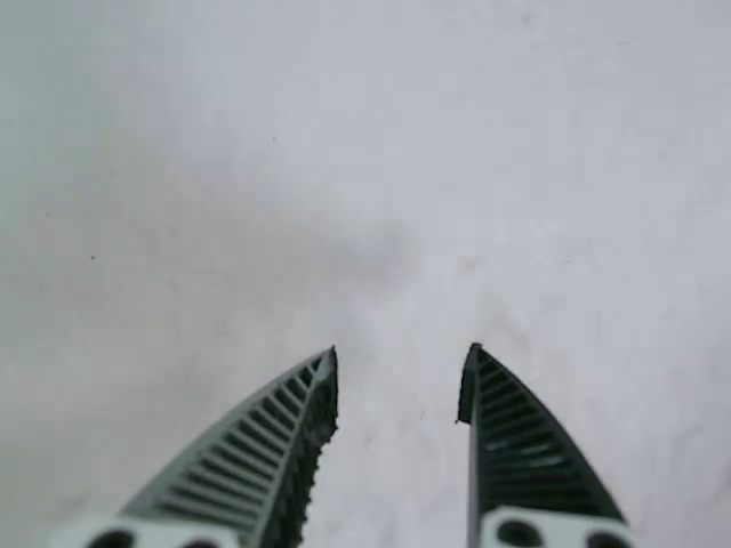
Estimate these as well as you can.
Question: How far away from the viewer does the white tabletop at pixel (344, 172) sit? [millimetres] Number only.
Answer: 170

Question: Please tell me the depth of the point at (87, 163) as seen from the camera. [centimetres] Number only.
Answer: 16.4

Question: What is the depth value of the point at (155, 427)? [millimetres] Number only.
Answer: 157

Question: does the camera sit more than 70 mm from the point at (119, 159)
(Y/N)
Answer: Y

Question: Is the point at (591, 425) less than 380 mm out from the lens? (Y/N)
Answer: Y

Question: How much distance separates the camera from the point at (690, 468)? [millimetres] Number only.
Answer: 169

